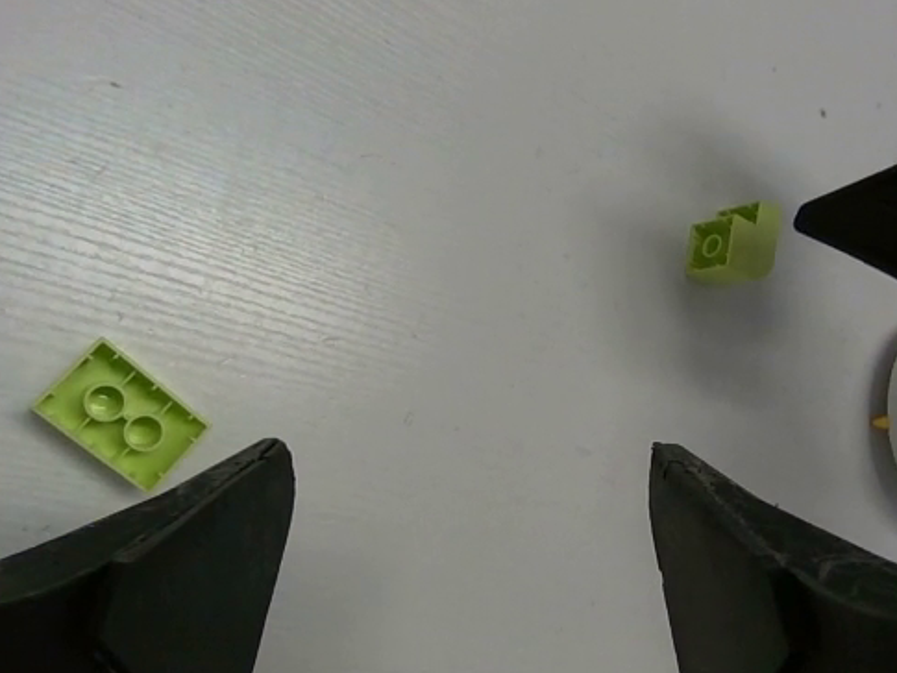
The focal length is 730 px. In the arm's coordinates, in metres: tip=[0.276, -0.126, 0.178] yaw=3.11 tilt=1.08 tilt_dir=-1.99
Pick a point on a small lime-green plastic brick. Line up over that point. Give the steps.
Small lime-green plastic brick: pixel (104, 405)
Going straight down, the gripper lands at: (242, 445)
Gap right in the picture ≈ -0.051 m
Gap up in the picture ≈ 0.013 m
Picture right, in the arm's axes = (cos(yaw), sin(yaw)) = (cos(3.11), sin(3.11)) = (-1.000, 0.032)
Picture up, in the arm's axes = (-sin(yaw), cos(yaw)) = (-0.032, -1.000)
Move = gap right × picture right + gap up × picture up = -0.051 × (-1.000, 0.032) + 0.013 × (-0.032, -1.000) = (0.051, -0.015) m
New position = tip + move = (0.276, -0.126) + (0.051, -0.015) = (0.327, -0.141) m
Distance to move = √(0.051² + (-0.015)²) = 0.053 m
Lined up to begin with (within 0.02 m)? 0.053 ≥ 0.02, so no
